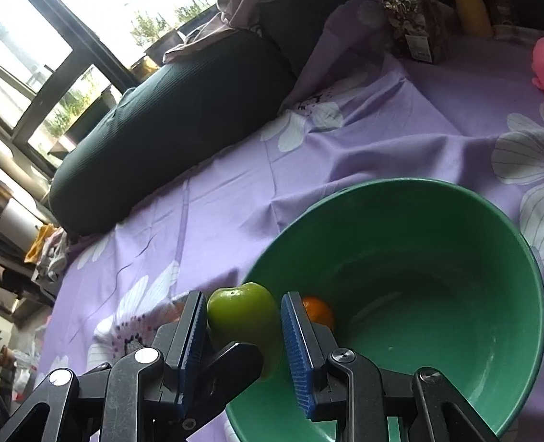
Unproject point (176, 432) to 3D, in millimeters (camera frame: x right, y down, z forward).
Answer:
(-28, 67, 73)

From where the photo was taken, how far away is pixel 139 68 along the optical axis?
3.642ft

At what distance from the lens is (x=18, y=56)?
0.993 meters

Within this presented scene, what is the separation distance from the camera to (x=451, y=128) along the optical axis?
0.283 m

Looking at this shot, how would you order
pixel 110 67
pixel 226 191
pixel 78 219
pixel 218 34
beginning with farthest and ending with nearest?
pixel 110 67, pixel 78 219, pixel 218 34, pixel 226 191

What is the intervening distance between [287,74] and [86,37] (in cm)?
95.7

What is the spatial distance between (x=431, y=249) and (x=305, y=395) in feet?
0.574

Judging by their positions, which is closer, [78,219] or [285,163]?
[285,163]

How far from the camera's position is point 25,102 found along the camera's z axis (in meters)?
1.132

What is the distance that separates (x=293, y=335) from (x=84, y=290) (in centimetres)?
61.3

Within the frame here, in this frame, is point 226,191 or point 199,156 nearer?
point 226,191

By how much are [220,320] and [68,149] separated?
5.272 ft

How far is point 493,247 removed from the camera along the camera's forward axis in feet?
0.475

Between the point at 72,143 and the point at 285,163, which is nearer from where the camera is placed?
the point at 285,163

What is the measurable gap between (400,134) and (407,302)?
0.702 ft

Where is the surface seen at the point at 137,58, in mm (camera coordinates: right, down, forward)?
(-582, -730, 1076)

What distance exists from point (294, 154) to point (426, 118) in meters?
0.194

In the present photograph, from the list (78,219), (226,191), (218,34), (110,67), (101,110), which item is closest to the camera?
(226,191)

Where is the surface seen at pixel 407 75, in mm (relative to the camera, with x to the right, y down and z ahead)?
(198, -206, 356)

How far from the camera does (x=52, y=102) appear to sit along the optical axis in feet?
3.284

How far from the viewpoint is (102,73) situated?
982 mm

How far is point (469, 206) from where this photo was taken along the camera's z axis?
0.157 metres

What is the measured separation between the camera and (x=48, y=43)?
94.3cm
